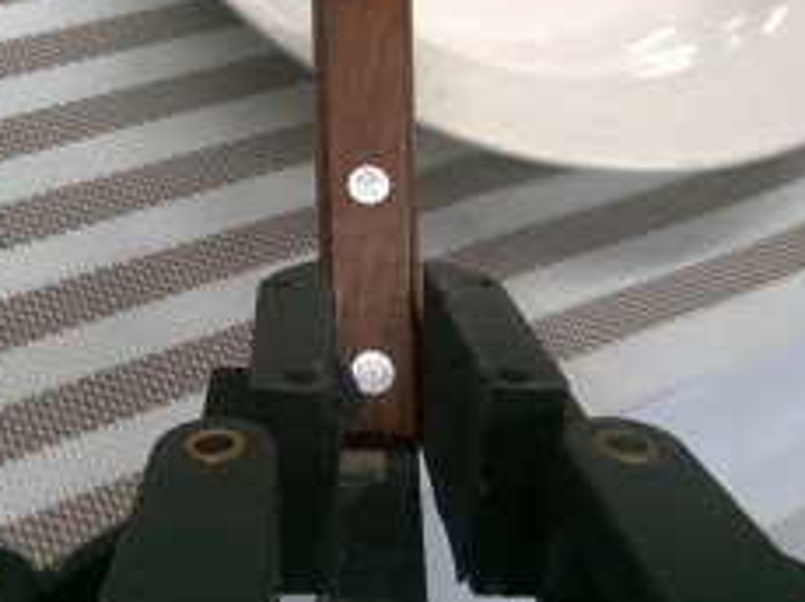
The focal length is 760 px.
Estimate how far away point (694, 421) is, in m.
0.172
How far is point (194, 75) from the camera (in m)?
0.190
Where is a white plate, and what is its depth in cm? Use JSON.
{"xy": [659, 33], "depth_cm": 20.3}
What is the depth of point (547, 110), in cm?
16.2
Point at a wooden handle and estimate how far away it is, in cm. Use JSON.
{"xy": [355, 250], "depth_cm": 9.7}
